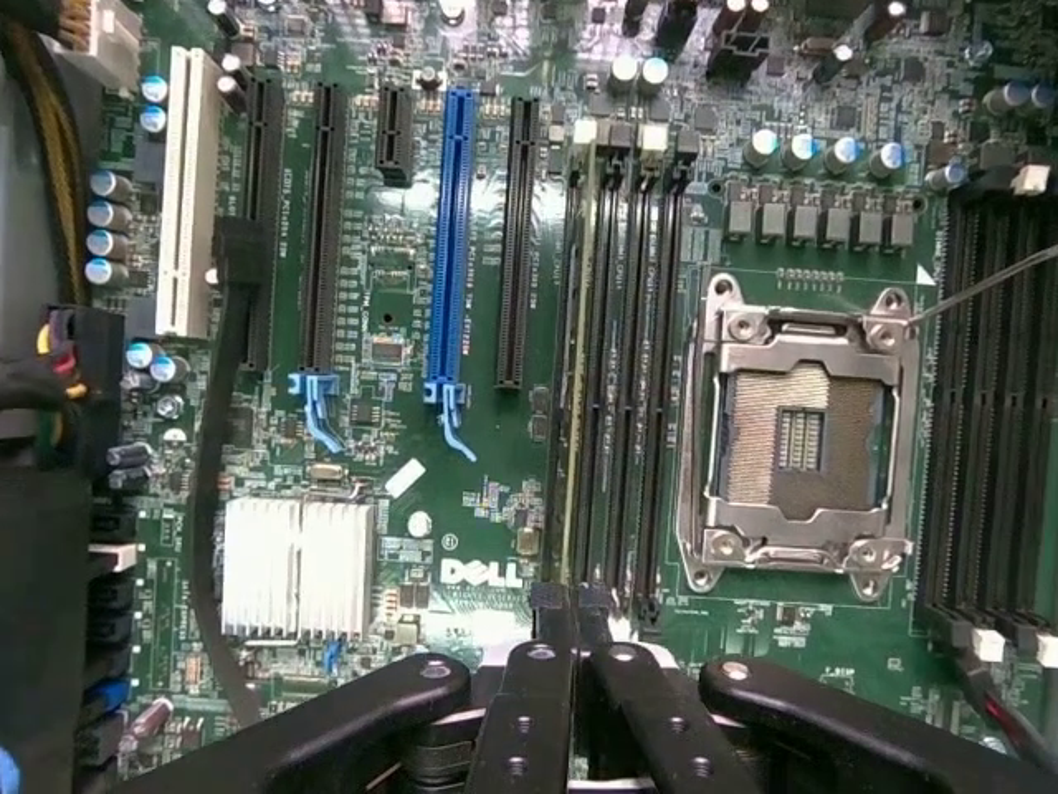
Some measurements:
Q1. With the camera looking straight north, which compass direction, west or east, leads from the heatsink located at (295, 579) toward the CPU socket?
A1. east

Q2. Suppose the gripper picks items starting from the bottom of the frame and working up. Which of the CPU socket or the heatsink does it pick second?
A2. the CPU socket

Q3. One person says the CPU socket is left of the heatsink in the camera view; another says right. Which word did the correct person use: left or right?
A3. right

